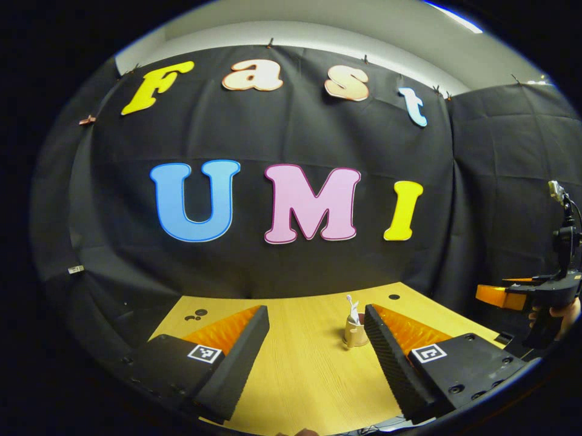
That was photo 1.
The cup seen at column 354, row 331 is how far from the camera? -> 42 cm
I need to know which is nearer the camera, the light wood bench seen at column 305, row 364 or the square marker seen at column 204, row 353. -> the square marker
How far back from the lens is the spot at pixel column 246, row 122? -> 59 cm
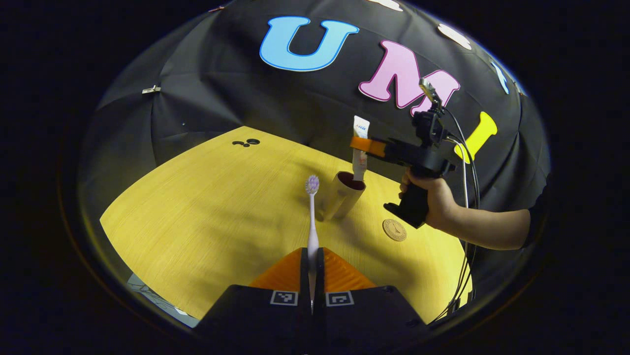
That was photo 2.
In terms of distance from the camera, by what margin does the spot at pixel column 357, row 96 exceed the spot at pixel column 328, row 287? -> 38 cm
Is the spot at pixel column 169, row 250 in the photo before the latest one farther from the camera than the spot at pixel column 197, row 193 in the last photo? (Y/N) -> Y
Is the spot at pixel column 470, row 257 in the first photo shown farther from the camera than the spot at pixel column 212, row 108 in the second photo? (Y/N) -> Y
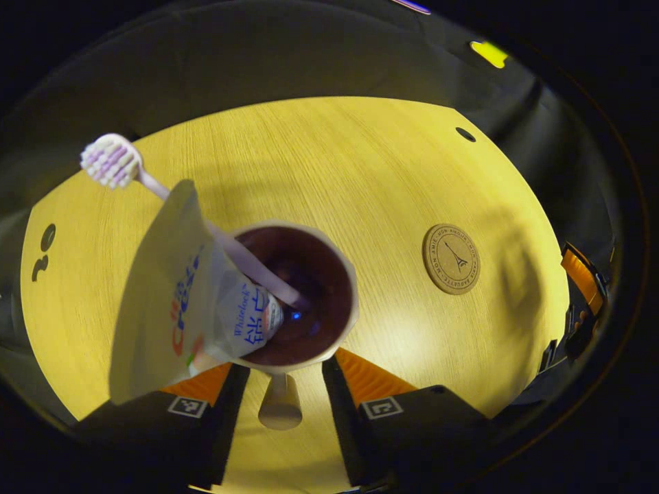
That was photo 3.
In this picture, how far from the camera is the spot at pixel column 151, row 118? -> 18 cm
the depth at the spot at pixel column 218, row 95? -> 21 cm
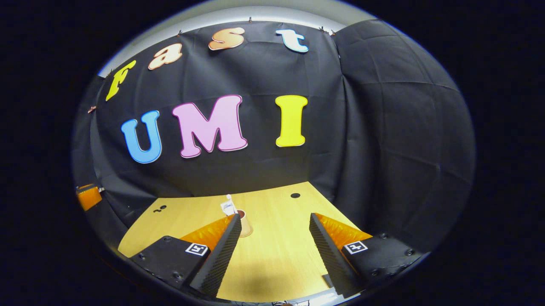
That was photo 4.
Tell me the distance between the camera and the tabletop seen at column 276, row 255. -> 34 cm
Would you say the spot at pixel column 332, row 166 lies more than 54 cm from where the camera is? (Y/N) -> Y
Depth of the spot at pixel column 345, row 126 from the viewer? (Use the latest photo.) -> 74 cm
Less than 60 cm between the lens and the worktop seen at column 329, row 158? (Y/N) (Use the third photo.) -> Y
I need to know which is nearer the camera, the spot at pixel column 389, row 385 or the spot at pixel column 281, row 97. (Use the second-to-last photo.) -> the spot at pixel column 389, row 385
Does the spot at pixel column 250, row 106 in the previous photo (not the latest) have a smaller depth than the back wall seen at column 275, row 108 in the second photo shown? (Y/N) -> Y
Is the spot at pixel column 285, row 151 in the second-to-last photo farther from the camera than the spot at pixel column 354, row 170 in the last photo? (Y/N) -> N
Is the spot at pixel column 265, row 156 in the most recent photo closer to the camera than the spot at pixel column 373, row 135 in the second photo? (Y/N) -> N
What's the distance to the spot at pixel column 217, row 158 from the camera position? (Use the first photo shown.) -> 59 cm
